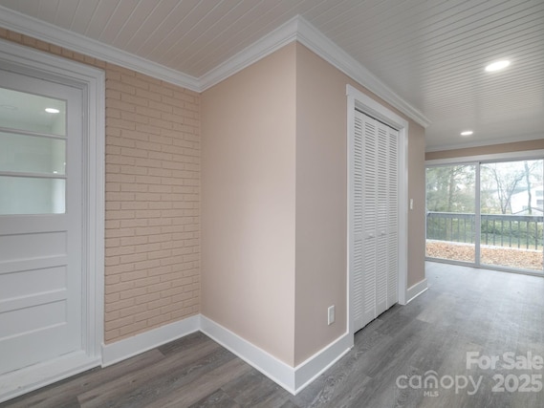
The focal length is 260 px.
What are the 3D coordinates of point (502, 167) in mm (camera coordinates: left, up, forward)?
(-4423, 701, 5166)

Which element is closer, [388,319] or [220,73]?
[220,73]

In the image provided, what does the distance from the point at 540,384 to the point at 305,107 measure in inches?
104

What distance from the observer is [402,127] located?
3.24m

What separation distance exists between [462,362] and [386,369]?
66cm

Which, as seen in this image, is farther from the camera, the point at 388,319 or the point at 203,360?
the point at 388,319

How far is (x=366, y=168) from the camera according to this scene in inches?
105

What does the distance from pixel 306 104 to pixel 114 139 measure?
5.14ft

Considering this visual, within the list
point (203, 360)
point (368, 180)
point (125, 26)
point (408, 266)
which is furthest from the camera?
point (408, 266)

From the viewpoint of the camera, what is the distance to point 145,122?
2212mm

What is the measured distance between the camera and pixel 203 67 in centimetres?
231

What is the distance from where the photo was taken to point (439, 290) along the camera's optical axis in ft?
12.7

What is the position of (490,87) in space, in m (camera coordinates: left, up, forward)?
(-2.29, 1.23, 2.81)

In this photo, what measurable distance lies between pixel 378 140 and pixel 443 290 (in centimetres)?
261

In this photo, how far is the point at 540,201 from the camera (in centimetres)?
485

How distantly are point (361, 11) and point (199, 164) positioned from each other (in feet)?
6.02

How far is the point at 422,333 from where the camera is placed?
2620 millimetres

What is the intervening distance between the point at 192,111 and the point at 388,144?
2.23m

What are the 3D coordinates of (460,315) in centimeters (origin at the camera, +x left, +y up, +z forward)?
(-216, -129, 306)

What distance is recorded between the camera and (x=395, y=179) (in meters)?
3.20

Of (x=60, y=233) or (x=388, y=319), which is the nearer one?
(x=60, y=233)

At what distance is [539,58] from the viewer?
2.25 m

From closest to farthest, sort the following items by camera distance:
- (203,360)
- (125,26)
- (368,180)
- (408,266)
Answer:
(125,26) < (203,360) < (368,180) < (408,266)
